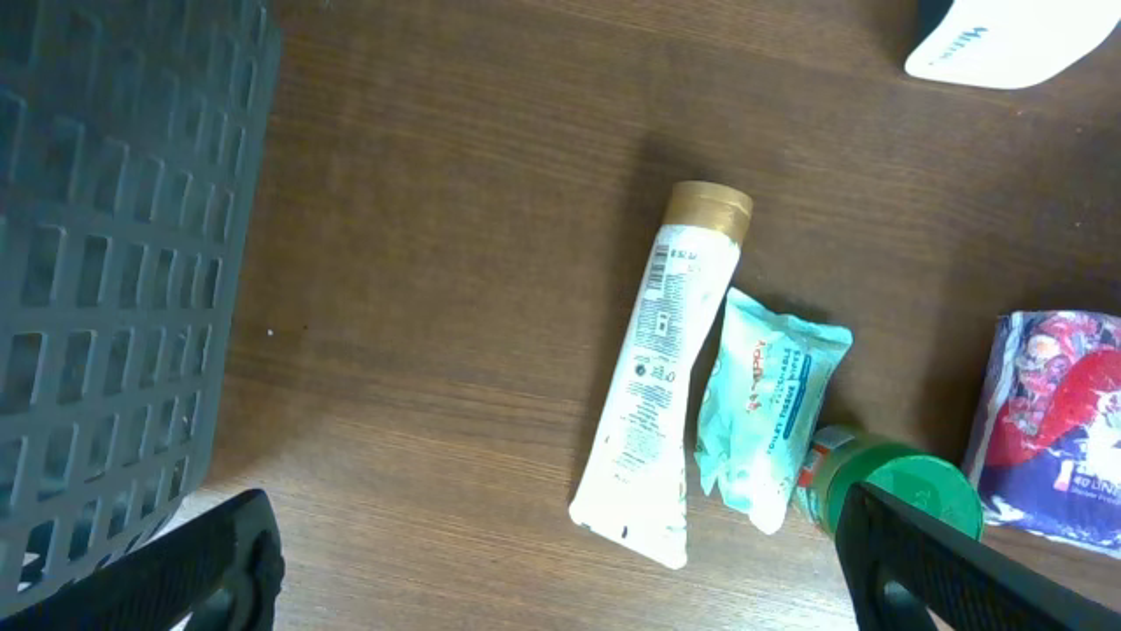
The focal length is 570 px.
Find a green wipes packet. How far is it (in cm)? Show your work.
Position in the image: (783, 351)
Edge pixels: (724, 501), (790, 316)
Size in pixels = √((790 − 724)² + (501 − 316)²) = 196 px
Real size ≈ 11.5 cm
Distance from the camera = focal length × real size / size in pixels = 570 × 11.5 / 196 = 33.4 cm
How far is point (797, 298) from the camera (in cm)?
36.1
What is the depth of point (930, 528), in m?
0.074
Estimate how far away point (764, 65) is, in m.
0.362
